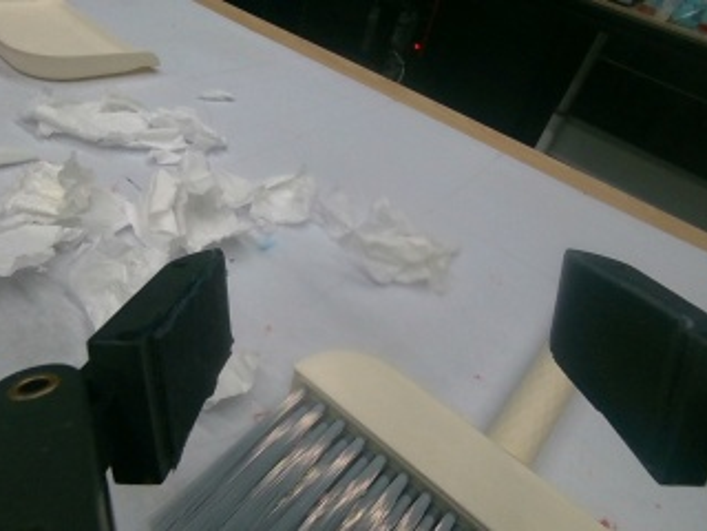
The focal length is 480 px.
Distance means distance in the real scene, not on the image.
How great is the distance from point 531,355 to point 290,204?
0.543 feet

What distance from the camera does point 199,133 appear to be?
34.1 cm

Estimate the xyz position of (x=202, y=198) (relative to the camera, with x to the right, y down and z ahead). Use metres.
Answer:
(-0.084, -0.037, 0.267)

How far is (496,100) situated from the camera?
1.72m

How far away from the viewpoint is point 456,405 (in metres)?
0.21

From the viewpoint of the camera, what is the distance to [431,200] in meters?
0.35

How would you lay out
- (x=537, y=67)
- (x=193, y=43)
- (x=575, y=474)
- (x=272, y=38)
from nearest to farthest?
(x=575, y=474) → (x=193, y=43) → (x=272, y=38) → (x=537, y=67)

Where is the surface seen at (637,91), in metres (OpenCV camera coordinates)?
(0.833, -0.510, 1.401)

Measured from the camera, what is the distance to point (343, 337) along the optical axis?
230 millimetres

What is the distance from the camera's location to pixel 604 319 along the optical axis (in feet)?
0.27

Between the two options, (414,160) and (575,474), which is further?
(414,160)

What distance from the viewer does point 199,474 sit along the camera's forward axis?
16.5cm

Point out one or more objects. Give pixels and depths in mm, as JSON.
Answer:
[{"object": "brush", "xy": [405, 443], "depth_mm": 166}]

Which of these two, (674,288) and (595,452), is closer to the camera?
(595,452)

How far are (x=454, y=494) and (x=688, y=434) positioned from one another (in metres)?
0.10

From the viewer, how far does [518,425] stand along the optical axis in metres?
0.21

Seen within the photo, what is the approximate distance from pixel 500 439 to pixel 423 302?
0.275ft

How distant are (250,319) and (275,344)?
18mm
